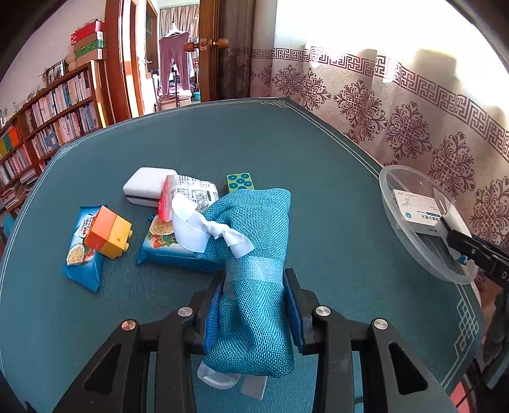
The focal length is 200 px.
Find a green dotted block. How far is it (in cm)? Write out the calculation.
Position in the image: (240, 182)
Edge pixels: (226, 184), (252, 180)
Size in the image = √((252 - 226)² + (184 - 180)²) = 26 px
Physical size ≈ 3.0 cm
Depth = focal length × physical size / size in the image = 200 × 3.0 / 26 = 23.1 cm
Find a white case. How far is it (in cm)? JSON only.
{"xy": [146, 186], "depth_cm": 19.5}
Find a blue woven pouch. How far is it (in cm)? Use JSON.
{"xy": [257, 254], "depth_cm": 9.8}
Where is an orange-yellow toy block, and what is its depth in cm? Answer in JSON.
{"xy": [109, 231], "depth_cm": 14.3}
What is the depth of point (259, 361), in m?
0.070
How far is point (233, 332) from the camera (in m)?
0.083
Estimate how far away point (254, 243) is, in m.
0.098
